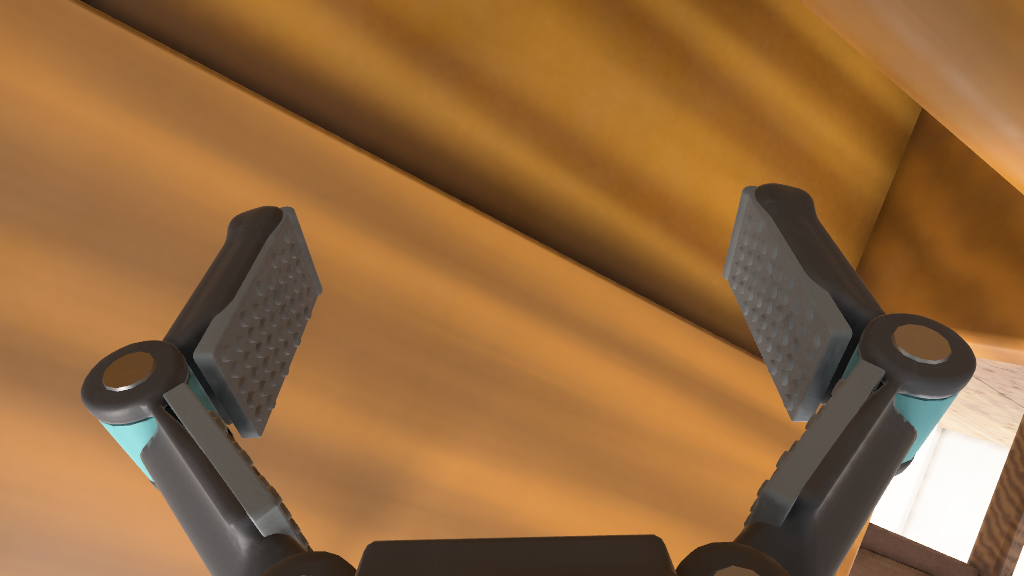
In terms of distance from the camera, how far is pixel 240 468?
0.080 m

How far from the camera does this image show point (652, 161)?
0.877 feet

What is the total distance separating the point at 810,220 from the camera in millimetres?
115

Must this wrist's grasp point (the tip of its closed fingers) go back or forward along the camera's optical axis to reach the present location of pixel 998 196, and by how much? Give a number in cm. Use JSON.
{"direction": "forward", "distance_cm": 13.2}

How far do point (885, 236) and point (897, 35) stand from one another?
240 millimetres

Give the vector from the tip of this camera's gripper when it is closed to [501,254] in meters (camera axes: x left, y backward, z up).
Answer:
(0.005, -0.092, 0.002)

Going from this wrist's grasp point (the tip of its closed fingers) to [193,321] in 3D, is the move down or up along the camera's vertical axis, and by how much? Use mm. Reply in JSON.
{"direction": "down", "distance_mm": 17}

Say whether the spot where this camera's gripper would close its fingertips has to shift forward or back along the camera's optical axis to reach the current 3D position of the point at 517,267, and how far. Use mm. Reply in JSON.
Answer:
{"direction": "forward", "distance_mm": 95}

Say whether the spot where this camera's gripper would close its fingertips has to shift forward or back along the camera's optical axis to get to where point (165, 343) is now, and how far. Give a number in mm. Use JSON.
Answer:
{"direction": "back", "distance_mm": 38}

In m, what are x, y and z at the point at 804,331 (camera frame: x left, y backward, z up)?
(-0.050, -0.101, -0.007)

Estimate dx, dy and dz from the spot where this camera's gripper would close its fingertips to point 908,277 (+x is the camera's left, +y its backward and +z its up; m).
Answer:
(-0.193, -0.154, -0.006)

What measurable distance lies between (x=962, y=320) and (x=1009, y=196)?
61mm

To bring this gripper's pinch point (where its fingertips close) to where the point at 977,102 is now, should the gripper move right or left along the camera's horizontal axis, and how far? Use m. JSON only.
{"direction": "right", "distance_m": 0.089}

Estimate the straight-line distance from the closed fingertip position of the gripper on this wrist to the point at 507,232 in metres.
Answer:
0.093

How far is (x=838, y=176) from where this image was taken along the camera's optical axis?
0.307m

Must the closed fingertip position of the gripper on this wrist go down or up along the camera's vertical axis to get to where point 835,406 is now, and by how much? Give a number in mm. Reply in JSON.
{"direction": "down", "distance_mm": 28}

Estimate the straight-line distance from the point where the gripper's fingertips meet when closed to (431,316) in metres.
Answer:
0.093

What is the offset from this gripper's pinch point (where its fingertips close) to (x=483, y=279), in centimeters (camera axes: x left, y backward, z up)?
(1.2, -9.0, -0.8)

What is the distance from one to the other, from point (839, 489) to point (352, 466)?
17.4 centimetres

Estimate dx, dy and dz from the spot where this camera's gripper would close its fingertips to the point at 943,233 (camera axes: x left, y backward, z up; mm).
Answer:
(-206, -148, 15)
